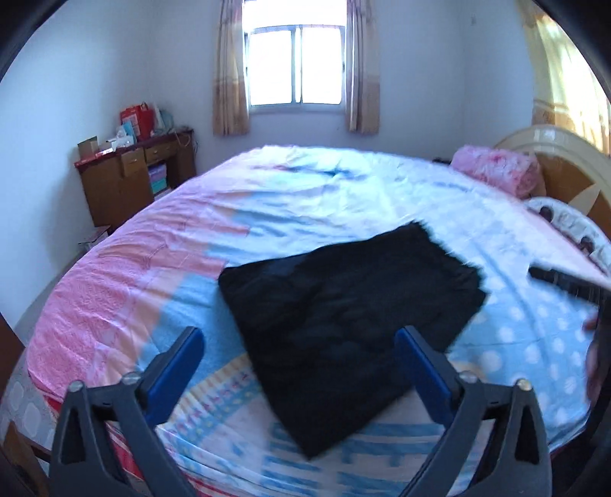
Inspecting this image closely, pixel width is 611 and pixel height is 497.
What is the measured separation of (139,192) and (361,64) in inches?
85.02

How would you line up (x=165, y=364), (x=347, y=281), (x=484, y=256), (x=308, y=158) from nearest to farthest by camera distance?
(x=165, y=364) < (x=347, y=281) < (x=484, y=256) < (x=308, y=158)

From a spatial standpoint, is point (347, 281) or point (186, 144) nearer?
point (347, 281)

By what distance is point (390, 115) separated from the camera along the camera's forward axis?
5.933 feet

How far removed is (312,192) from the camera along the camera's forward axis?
58.7cm

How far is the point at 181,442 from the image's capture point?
14.1 centimetres

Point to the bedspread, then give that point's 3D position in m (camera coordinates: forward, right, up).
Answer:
[306, 199], at (0.543, 0.018, 0.148)

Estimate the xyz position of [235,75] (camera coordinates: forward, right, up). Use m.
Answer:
(1.646, -0.599, 1.776)

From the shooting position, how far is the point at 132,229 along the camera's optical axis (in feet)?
1.285

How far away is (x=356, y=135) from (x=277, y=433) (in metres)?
2.335

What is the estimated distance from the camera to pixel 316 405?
0.153 metres

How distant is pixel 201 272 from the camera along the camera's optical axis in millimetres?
311

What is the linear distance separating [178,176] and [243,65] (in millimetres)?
1290

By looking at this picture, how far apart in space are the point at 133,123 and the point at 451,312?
253.5cm

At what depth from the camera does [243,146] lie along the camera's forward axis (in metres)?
2.129

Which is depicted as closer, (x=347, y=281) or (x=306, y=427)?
(x=306, y=427)

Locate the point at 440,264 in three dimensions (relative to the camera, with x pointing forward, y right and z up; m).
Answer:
(0.269, 0.188, -0.004)

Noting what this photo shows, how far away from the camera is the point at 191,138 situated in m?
2.031
